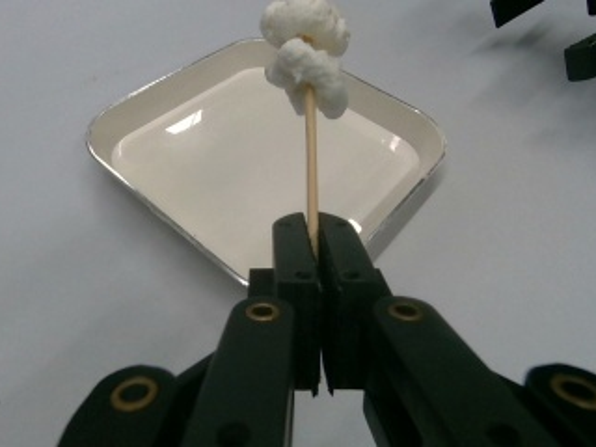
What's the z-distance of the surface at 507,107 from the camera? Tell me briefly.

Somewhere near 28.6 cm.

What's the z-distance of the surface at 477,161 from the camera? Tell me briefly.

Somewhere near 24.7 cm.

What's the z-distance of the surface at 176,319 from the camera? Tell me briefly.

Somewhere near 16.2 cm.

What's the z-distance of the surface at 49,280 from the camera? Tell me briefly.

Somewhere near 16.4 cm.

